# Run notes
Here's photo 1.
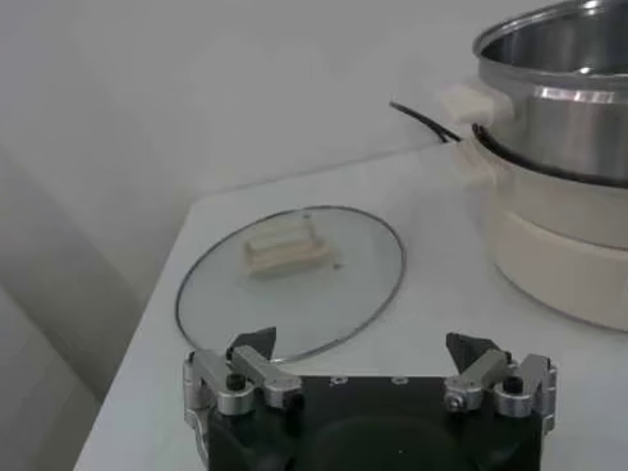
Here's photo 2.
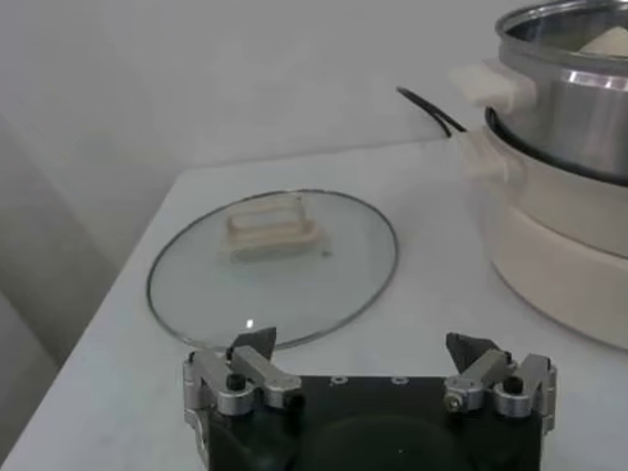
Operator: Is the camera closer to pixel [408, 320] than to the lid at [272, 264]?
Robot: Yes
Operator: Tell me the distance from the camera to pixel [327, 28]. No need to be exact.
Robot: 23 inches
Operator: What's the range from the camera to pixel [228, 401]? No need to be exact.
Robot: 5 inches
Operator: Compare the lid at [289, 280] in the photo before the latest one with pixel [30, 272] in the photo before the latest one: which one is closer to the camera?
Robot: The lid at [289, 280] in the photo before the latest one
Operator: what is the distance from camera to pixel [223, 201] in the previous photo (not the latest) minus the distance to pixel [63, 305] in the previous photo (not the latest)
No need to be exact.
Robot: -6 inches
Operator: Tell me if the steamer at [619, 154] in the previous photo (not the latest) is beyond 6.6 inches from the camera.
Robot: Yes
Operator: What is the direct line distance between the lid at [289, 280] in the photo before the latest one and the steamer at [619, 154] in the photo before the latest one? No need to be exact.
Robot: 13 inches
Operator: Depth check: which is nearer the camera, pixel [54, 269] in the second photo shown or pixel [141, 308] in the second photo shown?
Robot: Pixel [141, 308] in the second photo shown
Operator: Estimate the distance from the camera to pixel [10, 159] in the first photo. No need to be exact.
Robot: 27 inches
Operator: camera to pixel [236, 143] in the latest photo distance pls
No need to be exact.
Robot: 26 inches
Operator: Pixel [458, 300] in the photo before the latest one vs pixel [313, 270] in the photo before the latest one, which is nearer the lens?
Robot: Pixel [458, 300] in the photo before the latest one
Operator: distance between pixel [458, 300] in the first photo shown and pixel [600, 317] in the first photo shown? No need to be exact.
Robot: 5 inches
